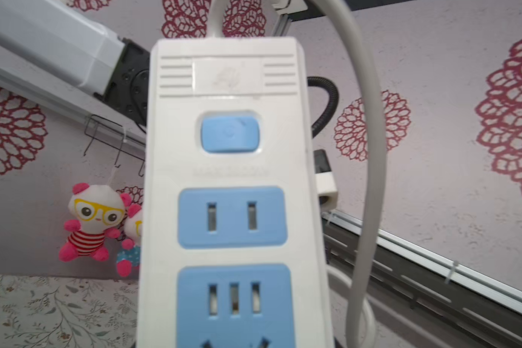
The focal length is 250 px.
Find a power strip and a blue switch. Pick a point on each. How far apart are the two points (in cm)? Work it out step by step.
Power strip: pixel (269, 346), depth ≈ 7.5 cm
Blue switch: pixel (229, 134), depth ≈ 8.6 cm
Offset in the image plane ≈ 6.3 cm
Depth offset = 8.6 - 7.5 = 1.1 cm
Total distance = √(offset in the image plane² + depth offset²) = √(6.3² + 1.1²) = 6.4 cm
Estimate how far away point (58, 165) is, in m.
0.61
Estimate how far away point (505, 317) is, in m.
0.38
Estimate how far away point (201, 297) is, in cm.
7.6
